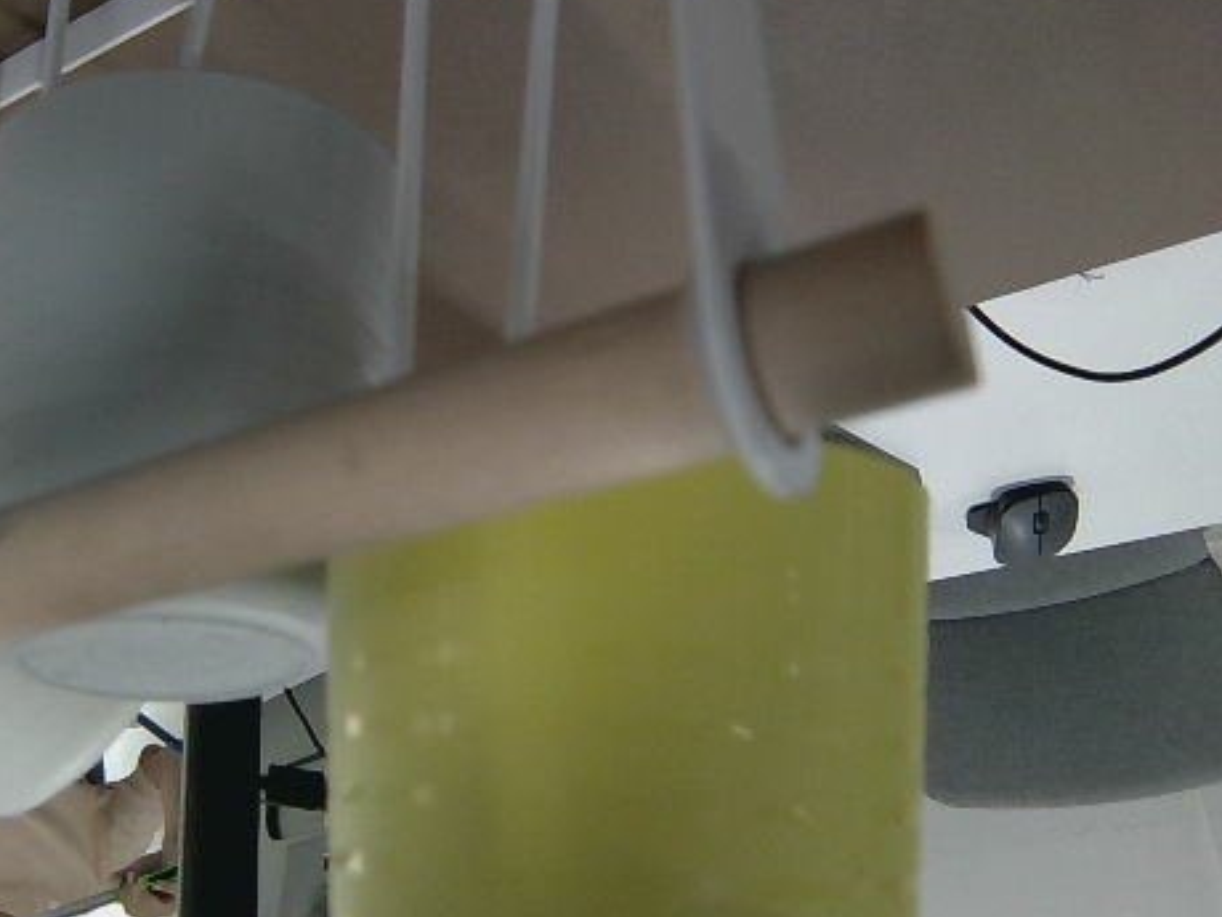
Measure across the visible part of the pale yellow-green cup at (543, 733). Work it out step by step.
True span ~ 6.2 cm
Edge pixels: (333, 733), (920, 733)
Span in pixels = 920 - 333 = 587 px
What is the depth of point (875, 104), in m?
0.33
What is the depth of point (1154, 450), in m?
0.83
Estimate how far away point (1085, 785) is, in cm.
153.3
